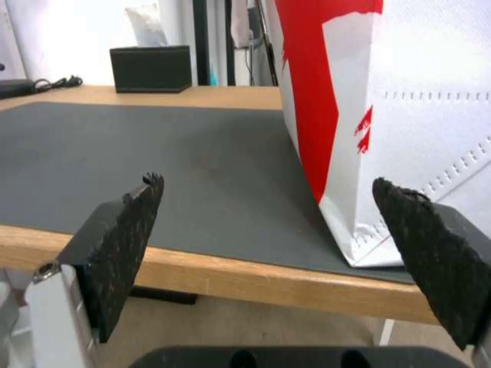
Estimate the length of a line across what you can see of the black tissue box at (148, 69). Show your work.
True size ≈ 22.4 cm
Opposite edges: (113, 71), (190, 68)
Size in pixels = √((190 - 113)² + (71 - 68)²) = 77 px
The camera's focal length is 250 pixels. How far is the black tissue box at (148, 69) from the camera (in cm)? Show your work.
Depth = focal length × true size / size in pixels = 250 × 22.4 / 77 = 72.7 cm
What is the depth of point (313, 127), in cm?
20.8
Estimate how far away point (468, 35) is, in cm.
15.2
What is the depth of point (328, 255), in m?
0.212
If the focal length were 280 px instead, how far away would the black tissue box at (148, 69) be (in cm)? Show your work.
Depth = focal length × true size / size in pixels = 280 × 22.4 / 77 = 81.5 cm
